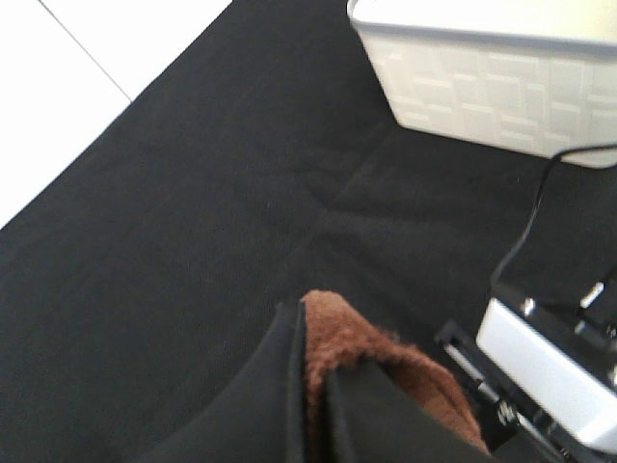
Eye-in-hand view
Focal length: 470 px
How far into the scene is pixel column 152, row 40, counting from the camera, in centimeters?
106.2
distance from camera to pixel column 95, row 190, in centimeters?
93.7
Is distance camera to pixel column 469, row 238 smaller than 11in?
nope
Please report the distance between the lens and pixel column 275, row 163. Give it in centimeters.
79.1
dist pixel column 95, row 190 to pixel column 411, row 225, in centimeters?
63.1
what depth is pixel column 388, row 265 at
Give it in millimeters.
617
